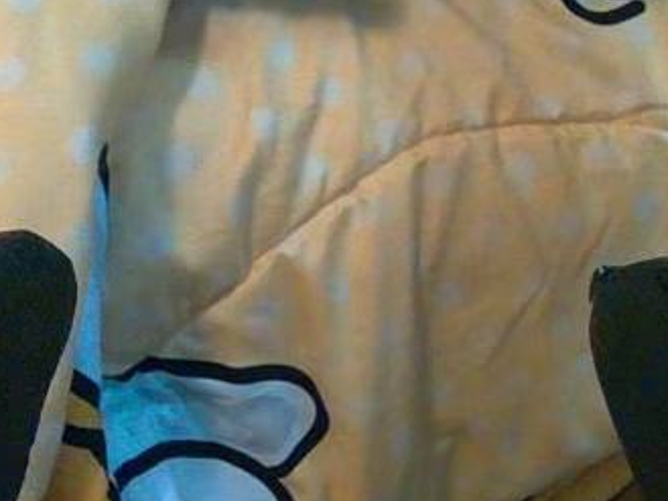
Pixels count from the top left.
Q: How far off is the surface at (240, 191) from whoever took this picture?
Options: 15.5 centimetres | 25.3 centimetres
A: 25.3 centimetres
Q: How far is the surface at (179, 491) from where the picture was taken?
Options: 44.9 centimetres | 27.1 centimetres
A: 27.1 centimetres
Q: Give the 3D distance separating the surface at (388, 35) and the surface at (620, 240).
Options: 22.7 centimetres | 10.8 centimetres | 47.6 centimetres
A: 10.8 centimetres
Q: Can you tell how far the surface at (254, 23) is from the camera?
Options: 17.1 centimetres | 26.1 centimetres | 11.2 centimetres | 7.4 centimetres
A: 26.1 centimetres
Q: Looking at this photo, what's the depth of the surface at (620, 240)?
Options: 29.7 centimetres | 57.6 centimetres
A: 29.7 centimetres
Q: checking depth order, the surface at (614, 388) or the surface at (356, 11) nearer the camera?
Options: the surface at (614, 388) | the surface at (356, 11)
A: the surface at (614, 388)
